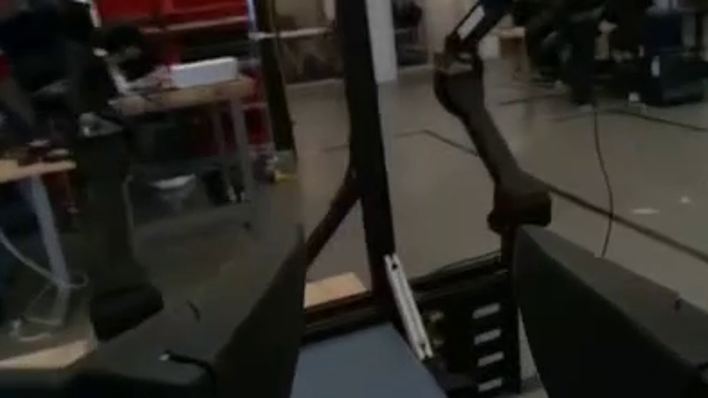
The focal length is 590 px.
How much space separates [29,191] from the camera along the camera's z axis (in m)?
2.843

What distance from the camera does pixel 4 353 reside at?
8.704 ft

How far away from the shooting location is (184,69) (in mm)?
2738

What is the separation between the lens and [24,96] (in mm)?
534

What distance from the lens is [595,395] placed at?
81 millimetres

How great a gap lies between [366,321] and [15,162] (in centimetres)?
246.9

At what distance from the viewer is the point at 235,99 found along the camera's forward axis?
2.874m

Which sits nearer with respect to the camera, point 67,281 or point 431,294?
point 431,294

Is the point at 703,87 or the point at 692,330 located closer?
the point at 692,330

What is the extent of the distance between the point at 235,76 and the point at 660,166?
108.01 inches

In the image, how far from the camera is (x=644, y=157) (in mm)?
3898

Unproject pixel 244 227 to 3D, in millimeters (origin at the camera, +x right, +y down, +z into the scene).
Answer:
(-693, 176, 3738)

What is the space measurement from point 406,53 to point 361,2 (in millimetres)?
5107

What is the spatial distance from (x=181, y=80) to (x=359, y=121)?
84.75 inches

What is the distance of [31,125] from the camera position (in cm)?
52.3

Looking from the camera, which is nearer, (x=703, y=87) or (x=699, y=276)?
(x=699, y=276)

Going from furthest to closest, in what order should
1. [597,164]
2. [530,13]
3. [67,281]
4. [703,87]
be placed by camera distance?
[703,87]
[597,164]
[67,281]
[530,13]

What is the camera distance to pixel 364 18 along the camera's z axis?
75.4 centimetres

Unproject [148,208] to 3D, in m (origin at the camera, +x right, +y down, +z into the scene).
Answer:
(-1.120, 0.045, 3.221)

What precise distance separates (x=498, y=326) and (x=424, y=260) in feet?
6.866

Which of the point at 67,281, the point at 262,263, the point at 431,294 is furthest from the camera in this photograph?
the point at 67,281

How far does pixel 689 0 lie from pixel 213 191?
4.388 meters

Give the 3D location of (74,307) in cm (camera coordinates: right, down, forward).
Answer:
(-139.0, 53.4, 297.3)
